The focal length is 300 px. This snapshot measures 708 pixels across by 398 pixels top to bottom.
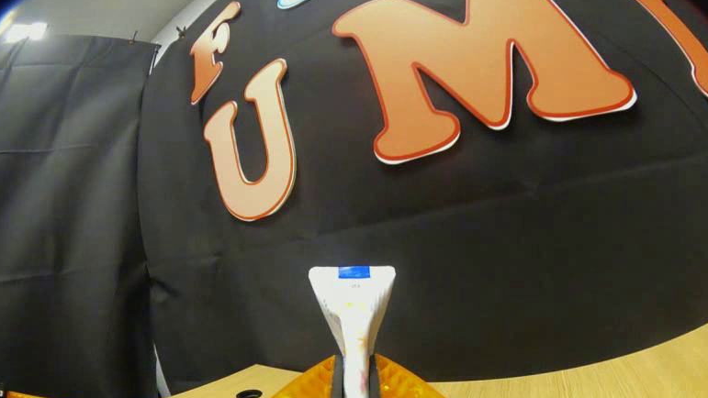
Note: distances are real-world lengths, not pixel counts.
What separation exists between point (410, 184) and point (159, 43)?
1.328m

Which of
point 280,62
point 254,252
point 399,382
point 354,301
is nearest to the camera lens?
point 399,382

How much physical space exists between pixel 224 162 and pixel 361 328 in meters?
0.579

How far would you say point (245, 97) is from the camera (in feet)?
1.825

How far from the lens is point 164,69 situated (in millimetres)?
815

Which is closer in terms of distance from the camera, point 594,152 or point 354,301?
point 354,301

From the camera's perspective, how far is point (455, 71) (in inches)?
12.78

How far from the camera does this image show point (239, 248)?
0.588m

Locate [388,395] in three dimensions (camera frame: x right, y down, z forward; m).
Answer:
(0.014, 0.083, 0.087)

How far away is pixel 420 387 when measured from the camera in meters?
0.092

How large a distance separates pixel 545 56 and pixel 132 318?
3.563ft

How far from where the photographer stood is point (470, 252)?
0.341 meters

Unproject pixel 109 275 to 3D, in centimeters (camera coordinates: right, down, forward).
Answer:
(-66.9, 21.2, 57.1)

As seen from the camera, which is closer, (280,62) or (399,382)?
(399,382)

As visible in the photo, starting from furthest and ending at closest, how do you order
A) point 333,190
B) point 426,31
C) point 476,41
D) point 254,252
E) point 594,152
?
point 254,252 > point 333,190 > point 426,31 > point 476,41 > point 594,152

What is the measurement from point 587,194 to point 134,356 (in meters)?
1.092

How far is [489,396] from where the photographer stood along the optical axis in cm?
29.3

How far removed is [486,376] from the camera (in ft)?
1.089

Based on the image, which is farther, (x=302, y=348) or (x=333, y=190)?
(x=302, y=348)

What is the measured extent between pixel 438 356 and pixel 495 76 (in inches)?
17.50

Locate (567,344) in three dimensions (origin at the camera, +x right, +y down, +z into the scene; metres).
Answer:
(0.289, 0.209, 0.270)

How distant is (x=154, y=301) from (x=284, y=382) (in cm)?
48.6

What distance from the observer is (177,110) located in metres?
0.733
